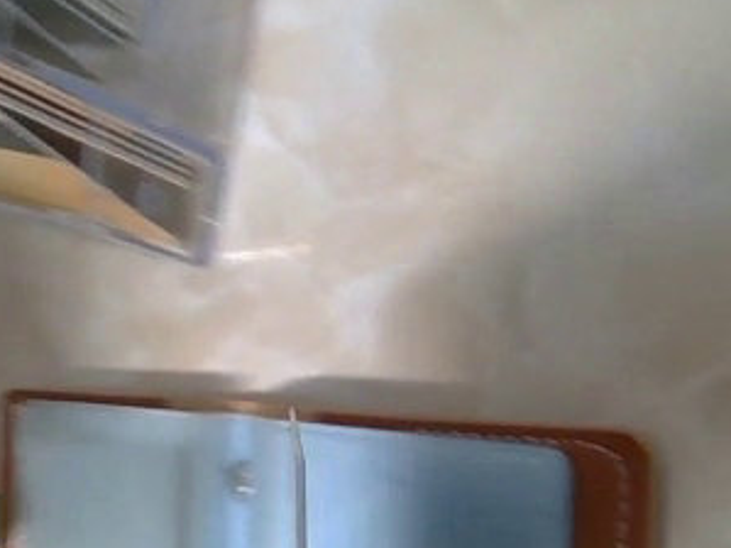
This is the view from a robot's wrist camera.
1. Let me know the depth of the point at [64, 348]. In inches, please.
Close to 8.7in.
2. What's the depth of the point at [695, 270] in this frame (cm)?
It's about 13.5cm away.
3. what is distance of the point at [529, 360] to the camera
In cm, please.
The point at [529, 360] sits about 14.9cm away.
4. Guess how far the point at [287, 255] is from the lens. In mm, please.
180mm.
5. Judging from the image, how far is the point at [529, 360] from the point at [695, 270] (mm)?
Best guess: 28mm.
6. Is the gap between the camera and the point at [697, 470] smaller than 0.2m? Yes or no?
yes
